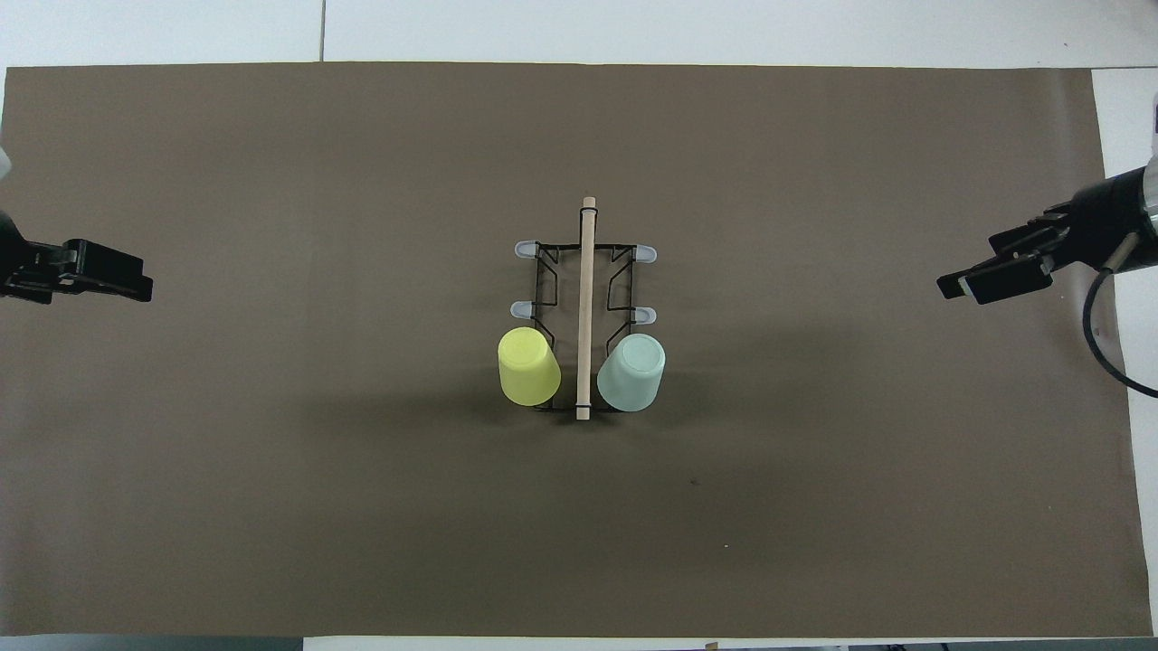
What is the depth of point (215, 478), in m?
0.832
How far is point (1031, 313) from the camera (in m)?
0.851
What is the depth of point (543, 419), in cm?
84.4
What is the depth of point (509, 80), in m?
0.891
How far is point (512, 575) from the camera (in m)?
0.817
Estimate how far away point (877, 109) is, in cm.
88.8
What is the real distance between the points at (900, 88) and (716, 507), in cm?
65.2
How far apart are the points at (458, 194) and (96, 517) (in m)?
0.646
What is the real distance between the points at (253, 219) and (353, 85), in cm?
23.8
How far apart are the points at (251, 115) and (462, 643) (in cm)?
78.9
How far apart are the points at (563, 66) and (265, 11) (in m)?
0.449
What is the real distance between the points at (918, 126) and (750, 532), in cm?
61.9
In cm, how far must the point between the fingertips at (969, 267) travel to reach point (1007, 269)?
10.6
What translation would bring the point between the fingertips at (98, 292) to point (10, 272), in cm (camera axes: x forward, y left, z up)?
-11.7, -3.0, 0.8
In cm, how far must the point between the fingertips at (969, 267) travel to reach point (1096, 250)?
12.9
